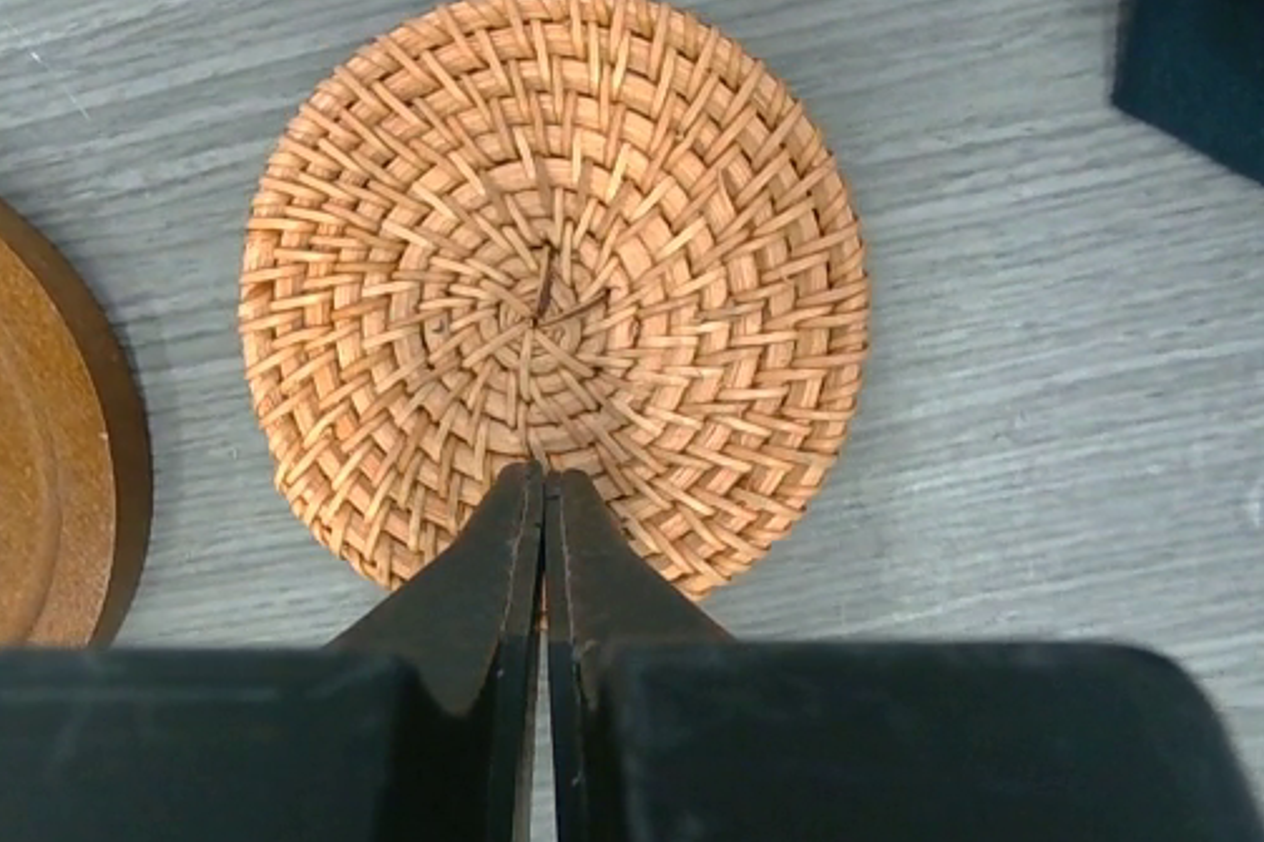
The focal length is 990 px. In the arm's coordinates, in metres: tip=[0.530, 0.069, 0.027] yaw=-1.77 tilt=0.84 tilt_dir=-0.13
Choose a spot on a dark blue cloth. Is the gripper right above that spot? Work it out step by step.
Dark blue cloth: at (1250, 38)
Going straight down, the gripper lands at: (548, 480)
Error right in the image ≈ 0.096 m
Error up in the image ≈ 0.062 m
Image right, in the arm's axes = (cos(yaw), sin(yaw)) = (cos(-1.77), sin(-1.77)) = (-0.198, -0.980)
Image up, in the arm's axes = (-sin(yaw), cos(yaw)) = (0.980, -0.198)
Move = error right · image right + error up · image up = 0.096 · (-0.198, -0.980) + 0.062 · (0.980, -0.198) = (0.042, -0.106) m
New position = tip + move = (0.530, 0.069) + (0.042, -0.106) = (0.572, -0.037) m
Distance to move = √(0.042² + (-0.106)²) = 0.114 m
Lined up (within 0.02 m)? 0.114 ≥ 0.02, so no
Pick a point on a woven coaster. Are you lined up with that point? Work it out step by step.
Woven coaster: at (551, 232)
Going straight down, the gripper lands at: (548, 480)
Error right in the image ≈ 0.001 m
Error up in the image ≈ 0.039 m
Image right, in the arm's axes = (cos(yaw), sin(yaw)) = (cos(-1.77), sin(-1.77)) = (-0.198, -0.980)
Image up, in the arm's axes = (-sin(yaw), cos(yaw)) = (0.980, -0.198)
Move = error right · image right + error up · image up = 0.001 · (-0.198, -0.980) + 0.039 · (0.980, -0.198) = (0.038, -0.009) m
New position = tip + move = (0.530, 0.069) + (0.038, -0.009) = (0.568, 0.060) m
Distance to move = √(0.038² + (-0.009)²) = 0.039 m
Lined up (within 0.02 m)? 0.039 ≥ 0.02, so no
